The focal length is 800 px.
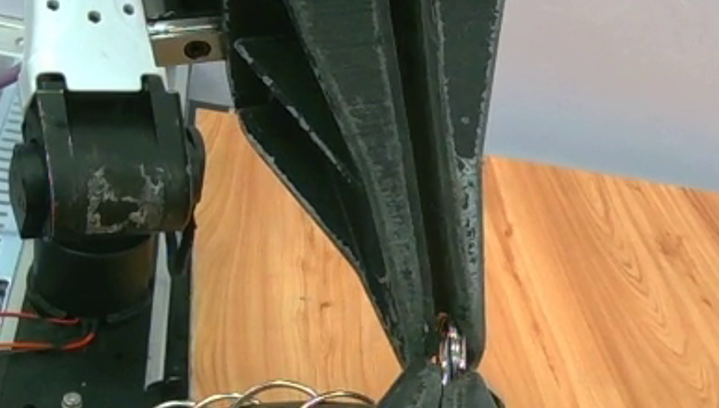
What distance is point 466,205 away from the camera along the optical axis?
14.9 cm

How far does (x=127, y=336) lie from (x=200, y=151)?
126 millimetres

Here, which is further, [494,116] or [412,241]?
[494,116]

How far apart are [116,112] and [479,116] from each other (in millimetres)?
301

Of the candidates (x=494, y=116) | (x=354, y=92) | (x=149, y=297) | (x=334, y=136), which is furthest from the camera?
(x=494, y=116)

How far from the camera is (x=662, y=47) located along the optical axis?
0.779m

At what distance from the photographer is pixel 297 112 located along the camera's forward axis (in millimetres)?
168

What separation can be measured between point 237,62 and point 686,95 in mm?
743

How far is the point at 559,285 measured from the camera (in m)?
0.635

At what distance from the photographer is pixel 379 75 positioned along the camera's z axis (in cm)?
14.2

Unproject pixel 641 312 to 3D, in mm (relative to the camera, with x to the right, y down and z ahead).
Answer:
(235, 89, 636)

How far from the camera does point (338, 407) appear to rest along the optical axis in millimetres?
485

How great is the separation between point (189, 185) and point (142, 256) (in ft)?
0.242

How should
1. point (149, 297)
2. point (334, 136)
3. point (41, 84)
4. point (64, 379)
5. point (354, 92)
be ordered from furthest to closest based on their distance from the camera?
point (149, 297)
point (64, 379)
point (41, 84)
point (334, 136)
point (354, 92)

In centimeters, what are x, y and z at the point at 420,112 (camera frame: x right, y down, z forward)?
(1.2, -1.7, 14.9)

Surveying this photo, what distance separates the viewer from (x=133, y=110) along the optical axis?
419 millimetres

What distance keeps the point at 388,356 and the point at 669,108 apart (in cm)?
47.2

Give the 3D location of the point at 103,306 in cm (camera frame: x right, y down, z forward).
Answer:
(-14.4, 6.0, 47.8)

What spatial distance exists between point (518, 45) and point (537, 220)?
17.7 cm

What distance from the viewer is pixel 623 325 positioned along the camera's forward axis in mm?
615

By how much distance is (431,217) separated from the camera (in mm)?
151

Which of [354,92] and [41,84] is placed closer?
[354,92]
